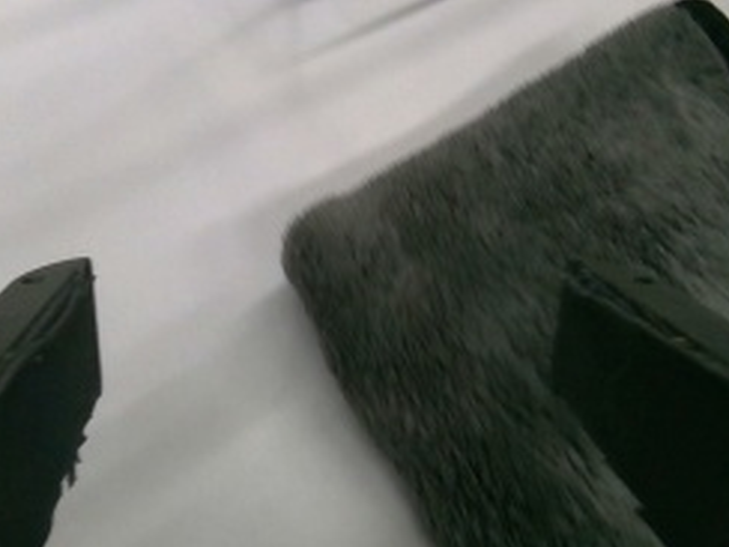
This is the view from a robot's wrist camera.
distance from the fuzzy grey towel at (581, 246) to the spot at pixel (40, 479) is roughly 13.0 cm
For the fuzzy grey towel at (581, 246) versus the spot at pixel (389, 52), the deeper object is the spot at pixel (389, 52).
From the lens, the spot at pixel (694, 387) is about 7.9 cm away.
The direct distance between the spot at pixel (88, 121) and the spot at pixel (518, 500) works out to 13.9 cm.
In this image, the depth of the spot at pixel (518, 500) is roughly 13.6 cm.
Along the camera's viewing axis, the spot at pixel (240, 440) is 14.1 cm out.
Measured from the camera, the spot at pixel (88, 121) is 16.6 cm away.
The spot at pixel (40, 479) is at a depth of 6.9 cm.
